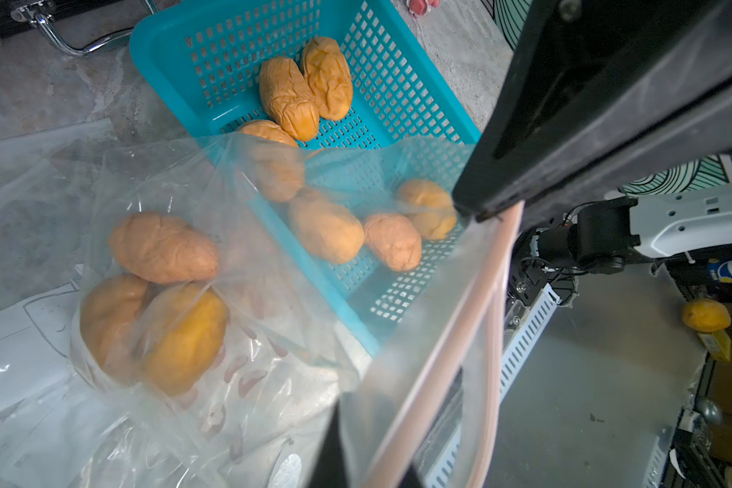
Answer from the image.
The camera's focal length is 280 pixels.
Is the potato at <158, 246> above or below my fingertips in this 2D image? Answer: above
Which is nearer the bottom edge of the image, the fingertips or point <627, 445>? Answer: point <627, 445>
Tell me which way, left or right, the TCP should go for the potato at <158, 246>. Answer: left
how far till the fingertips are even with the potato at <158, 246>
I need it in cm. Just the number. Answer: 15.4
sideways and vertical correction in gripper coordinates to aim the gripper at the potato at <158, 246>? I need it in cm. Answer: 17.5 to the left / 2.4 down
